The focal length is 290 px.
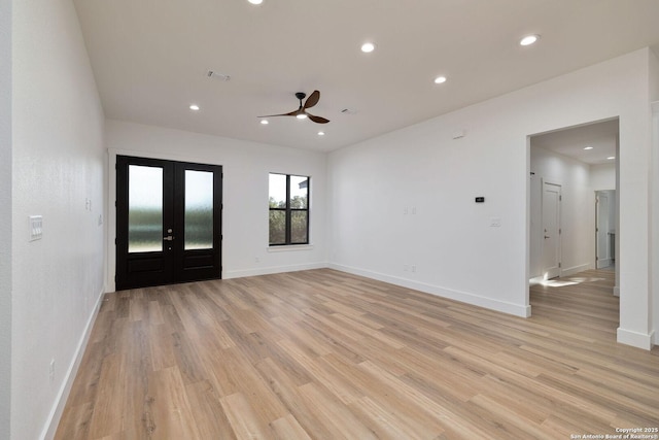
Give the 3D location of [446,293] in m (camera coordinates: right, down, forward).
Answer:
(1.94, 1.21, 4.75)

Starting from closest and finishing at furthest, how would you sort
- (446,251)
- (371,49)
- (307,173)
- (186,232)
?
1. (371,49)
2. (446,251)
3. (186,232)
4. (307,173)

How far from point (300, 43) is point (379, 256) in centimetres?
432

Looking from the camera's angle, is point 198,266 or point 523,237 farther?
point 198,266

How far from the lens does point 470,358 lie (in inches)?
106

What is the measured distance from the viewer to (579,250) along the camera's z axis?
7.19 m

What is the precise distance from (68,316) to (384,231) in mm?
4945

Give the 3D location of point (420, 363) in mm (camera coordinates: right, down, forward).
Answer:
(827, 1299, 2600)

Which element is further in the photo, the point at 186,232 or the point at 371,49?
the point at 186,232

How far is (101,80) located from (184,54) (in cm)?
150

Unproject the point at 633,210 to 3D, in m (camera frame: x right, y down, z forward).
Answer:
(3.17, -0.10, 2.99)

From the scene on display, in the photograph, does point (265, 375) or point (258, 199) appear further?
point (258, 199)

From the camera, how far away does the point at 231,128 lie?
5.57 meters

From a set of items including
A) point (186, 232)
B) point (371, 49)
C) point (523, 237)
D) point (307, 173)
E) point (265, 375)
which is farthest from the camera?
point (307, 173)

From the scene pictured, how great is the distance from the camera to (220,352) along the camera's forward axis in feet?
9.15

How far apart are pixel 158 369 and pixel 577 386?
3.43 m

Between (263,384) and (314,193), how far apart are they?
564 cm

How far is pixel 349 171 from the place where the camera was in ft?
22.9

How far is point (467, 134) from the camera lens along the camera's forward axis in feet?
14.7

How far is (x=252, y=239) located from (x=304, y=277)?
1.47m

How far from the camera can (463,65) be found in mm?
3260

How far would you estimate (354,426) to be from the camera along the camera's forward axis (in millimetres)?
1812

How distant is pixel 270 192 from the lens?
695 centimetres
